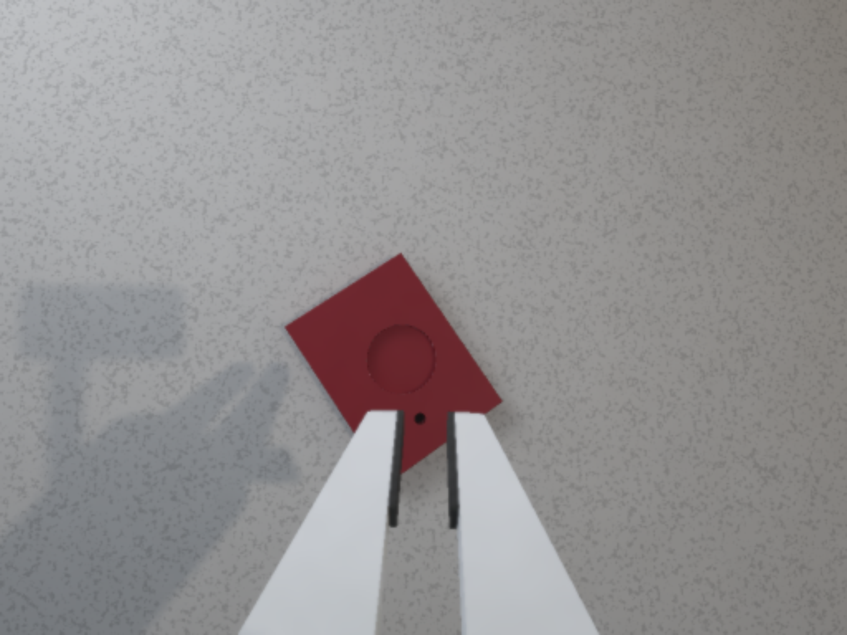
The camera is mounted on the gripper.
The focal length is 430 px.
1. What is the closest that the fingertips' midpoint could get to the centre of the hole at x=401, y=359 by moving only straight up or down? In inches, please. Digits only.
0.8
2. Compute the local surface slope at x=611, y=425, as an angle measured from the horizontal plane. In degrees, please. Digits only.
0
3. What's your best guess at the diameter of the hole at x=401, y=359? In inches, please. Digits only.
1.6
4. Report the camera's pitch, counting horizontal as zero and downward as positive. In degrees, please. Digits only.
82
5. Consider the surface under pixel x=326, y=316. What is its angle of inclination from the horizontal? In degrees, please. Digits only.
0
